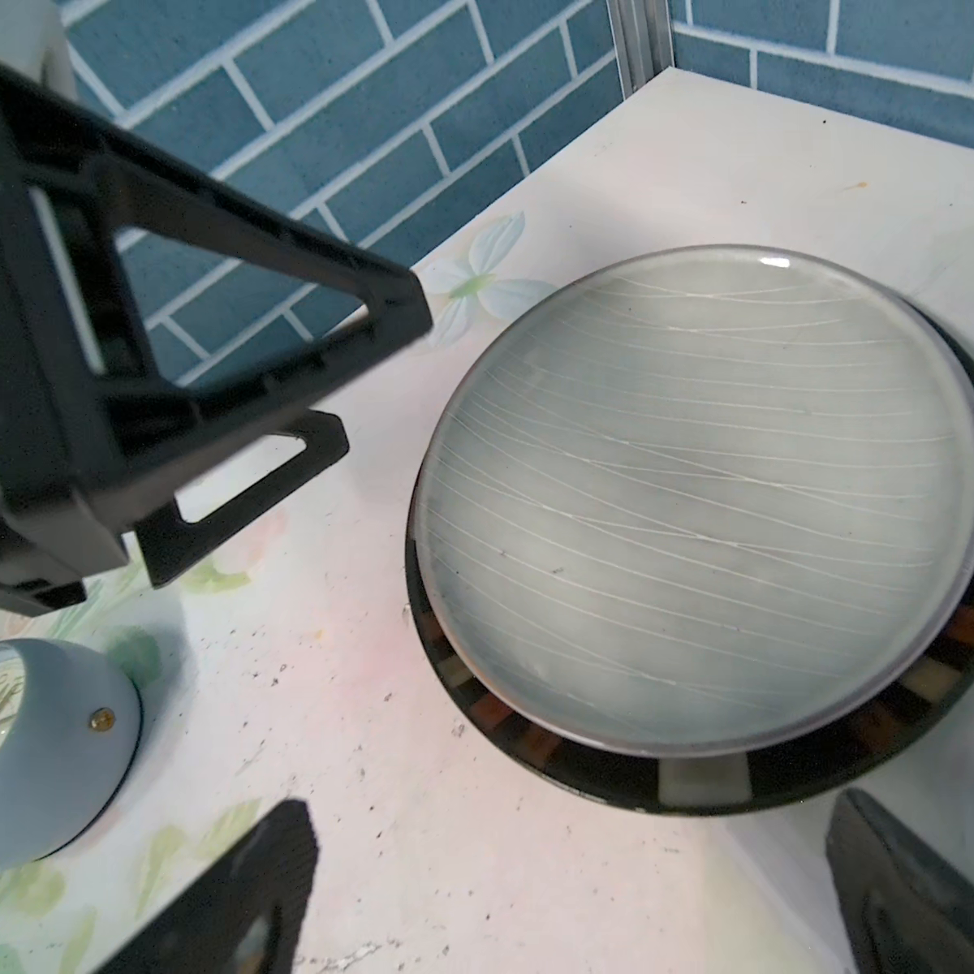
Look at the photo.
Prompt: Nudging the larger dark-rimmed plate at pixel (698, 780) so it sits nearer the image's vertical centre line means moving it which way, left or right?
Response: Left

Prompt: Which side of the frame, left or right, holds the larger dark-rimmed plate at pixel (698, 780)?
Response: Right

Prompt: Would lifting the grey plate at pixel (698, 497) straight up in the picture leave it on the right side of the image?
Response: Yes

